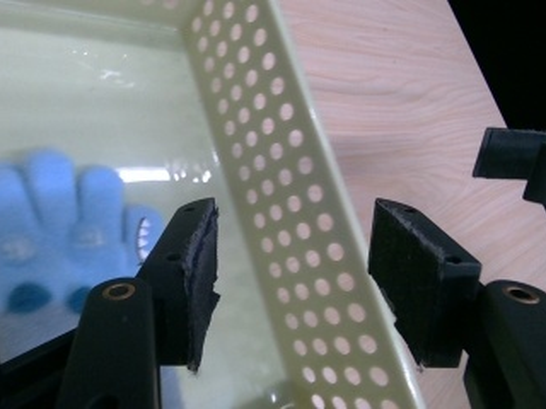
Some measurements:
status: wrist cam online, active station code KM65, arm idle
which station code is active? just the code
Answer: KM65
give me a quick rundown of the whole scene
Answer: Two black gripper jaws are open on either side of the perforated wall of a pale green plastic basket. A fuzzy blue item with finger-like parts lies inside the basket on the left. The basket sits on a light wood-grain surface, with a dark area in the top right corner.
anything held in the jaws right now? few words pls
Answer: Nothing gripped, jaws are open
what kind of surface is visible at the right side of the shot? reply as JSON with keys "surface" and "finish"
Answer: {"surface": "tabletop", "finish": "light wood grain"}
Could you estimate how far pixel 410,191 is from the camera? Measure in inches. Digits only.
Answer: 14.4
